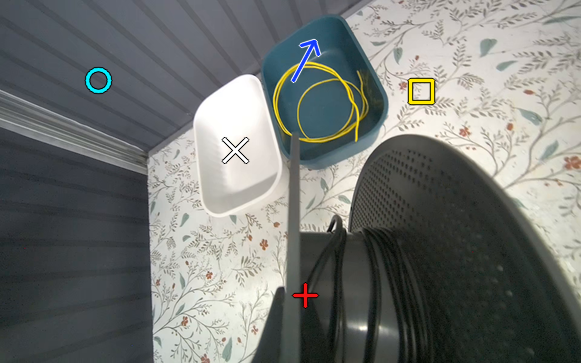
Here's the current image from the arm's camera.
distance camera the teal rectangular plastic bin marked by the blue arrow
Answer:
About 386 millimeters.
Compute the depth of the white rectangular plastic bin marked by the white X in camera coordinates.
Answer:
About 439 millimeters.
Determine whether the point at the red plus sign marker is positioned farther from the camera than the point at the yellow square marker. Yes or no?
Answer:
No.
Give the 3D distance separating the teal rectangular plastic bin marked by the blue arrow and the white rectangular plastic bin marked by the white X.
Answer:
About 254 millimeters.
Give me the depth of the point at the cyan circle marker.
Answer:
About 409 millimeters.
